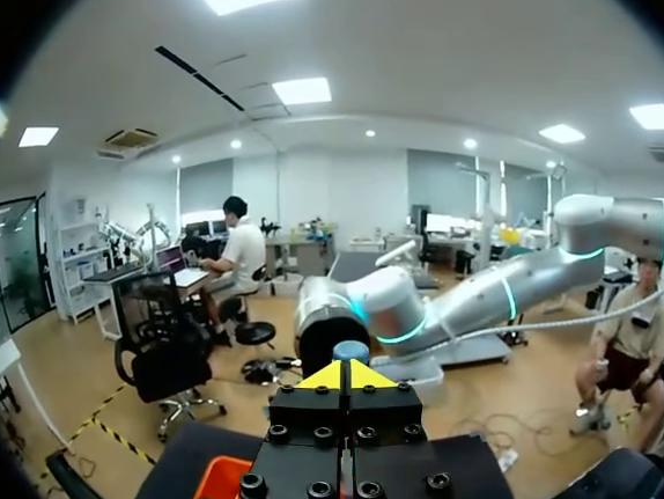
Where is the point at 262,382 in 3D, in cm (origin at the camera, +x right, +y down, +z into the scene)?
(-54.4, 99.8, 161.4)

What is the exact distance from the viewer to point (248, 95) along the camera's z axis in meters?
2.378

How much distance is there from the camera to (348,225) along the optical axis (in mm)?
4973

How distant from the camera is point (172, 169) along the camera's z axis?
16.500ft

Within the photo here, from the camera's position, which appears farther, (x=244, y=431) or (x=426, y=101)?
(x=426, y=101)

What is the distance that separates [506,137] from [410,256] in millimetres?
3035

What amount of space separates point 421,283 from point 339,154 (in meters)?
3.990

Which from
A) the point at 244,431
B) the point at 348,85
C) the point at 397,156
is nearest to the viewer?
the point at 244,431

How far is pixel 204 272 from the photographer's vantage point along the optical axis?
73.52 inches

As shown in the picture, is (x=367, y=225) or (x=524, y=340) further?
(x=367, y=225)

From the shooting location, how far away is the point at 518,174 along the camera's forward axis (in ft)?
14.444

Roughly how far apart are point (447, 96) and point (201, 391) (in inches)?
150.38

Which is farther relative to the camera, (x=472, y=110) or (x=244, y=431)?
(x=472, y=110)

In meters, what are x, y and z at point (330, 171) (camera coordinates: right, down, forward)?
(-0.043, -1.586, 4.851)

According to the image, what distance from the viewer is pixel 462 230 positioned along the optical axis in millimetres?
4635

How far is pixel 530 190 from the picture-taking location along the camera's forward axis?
4.388 meters

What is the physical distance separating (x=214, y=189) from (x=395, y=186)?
3.996 metres

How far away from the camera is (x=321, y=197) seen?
4909 mm

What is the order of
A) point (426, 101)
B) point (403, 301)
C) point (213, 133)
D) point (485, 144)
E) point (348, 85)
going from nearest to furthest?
point (403, 301) → point (348, 85) → point (426, 101) → point (213, 133) → point (485, 144)

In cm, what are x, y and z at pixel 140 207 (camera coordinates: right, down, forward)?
(-416.0, -99.3, 409.1)

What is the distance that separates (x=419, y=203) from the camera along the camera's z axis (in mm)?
4850

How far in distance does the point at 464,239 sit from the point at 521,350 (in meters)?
3.094

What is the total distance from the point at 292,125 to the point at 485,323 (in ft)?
12.342
